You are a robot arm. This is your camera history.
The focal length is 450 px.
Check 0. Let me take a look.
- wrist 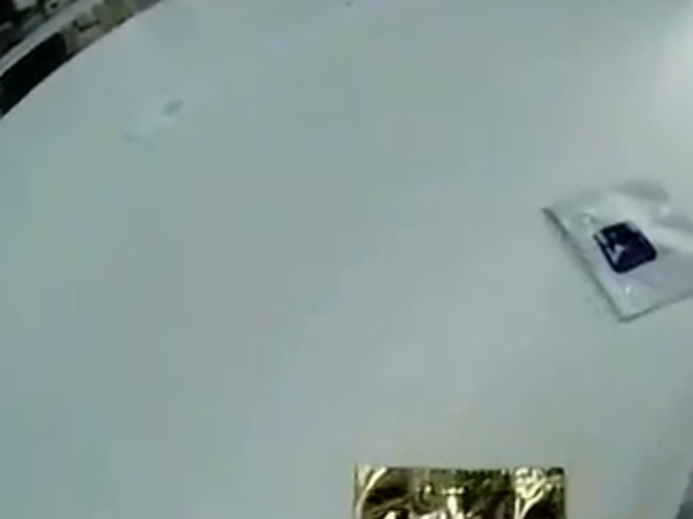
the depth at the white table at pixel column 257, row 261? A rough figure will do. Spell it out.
nineteen centimetres
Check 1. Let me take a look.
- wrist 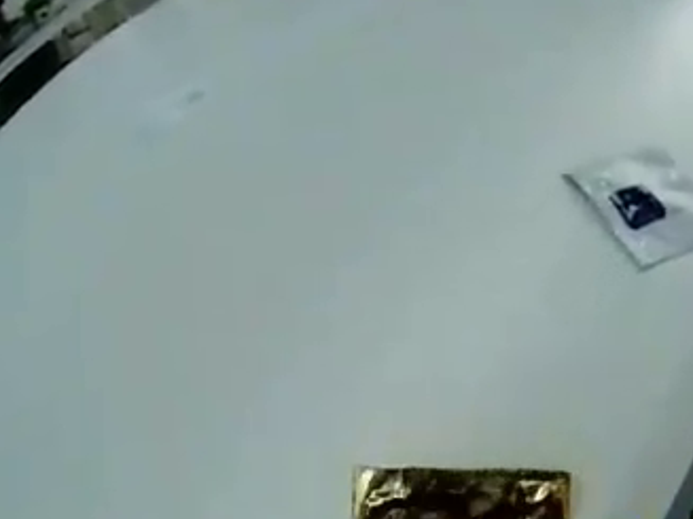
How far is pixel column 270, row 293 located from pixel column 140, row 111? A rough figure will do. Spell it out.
twenty-seven centimetres
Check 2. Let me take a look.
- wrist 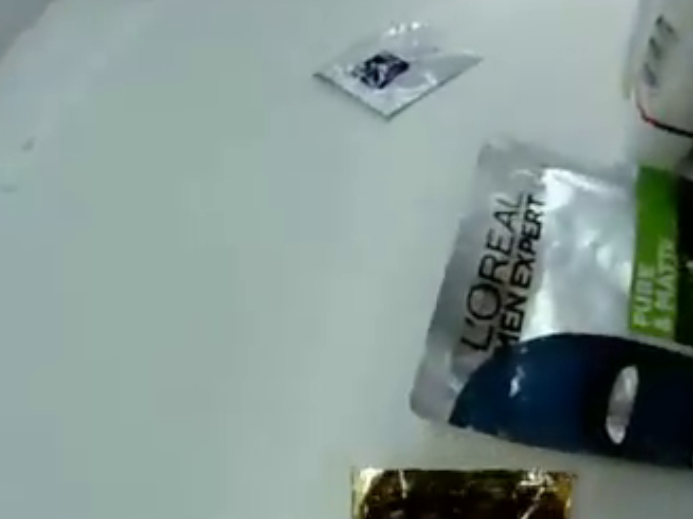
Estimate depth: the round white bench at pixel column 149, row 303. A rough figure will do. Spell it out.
eighteen centimetres
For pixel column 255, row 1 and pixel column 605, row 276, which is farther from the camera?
pixel column 255, row 1
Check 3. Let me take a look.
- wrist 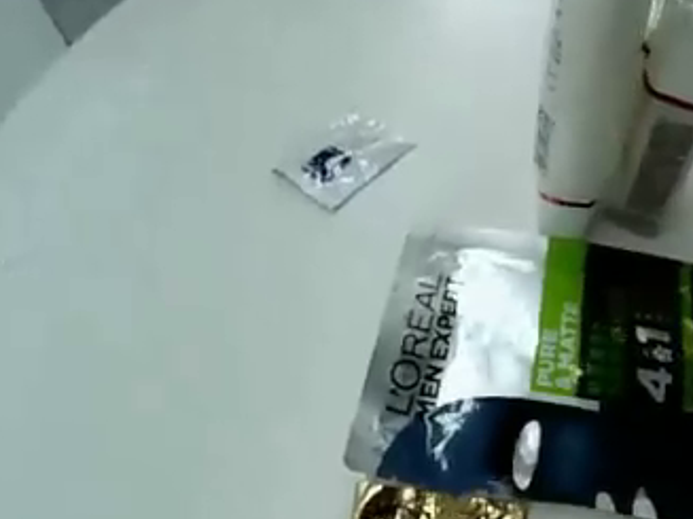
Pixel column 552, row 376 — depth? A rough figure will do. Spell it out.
fifteen centimetres
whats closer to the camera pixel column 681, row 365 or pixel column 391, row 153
pixel column 681, row 365
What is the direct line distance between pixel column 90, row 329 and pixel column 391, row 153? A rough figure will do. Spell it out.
twenty-one centimetres
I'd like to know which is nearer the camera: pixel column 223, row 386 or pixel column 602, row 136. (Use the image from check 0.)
pixel column 223, row 386
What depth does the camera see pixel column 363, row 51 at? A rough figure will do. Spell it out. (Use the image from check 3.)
thirty-three centimetres
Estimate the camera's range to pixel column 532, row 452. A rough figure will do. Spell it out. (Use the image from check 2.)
twelve centimetres
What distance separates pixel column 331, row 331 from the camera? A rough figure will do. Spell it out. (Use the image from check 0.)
sixteen centimetres
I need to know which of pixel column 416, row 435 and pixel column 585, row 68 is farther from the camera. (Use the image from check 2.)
pixel column 585, row 68
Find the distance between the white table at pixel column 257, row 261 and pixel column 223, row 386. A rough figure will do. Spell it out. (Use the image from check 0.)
six centimetres
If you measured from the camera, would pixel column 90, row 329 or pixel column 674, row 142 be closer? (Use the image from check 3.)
pixel column 674, row 142
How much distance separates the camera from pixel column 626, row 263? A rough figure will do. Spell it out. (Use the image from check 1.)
fifteen centimetres
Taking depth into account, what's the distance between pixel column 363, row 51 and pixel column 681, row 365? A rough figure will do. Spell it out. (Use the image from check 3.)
thirty-one centimetres
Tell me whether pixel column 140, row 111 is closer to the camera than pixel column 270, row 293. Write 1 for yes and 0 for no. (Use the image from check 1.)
0
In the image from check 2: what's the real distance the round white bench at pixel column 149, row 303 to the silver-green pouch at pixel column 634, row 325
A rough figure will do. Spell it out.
nineteen centimetres
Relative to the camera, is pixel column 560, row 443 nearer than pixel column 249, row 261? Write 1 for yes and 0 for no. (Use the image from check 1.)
1
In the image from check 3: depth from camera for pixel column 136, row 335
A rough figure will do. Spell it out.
twenty-three centimetres
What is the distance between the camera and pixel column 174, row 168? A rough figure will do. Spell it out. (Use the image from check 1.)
twenty-seven centimetres
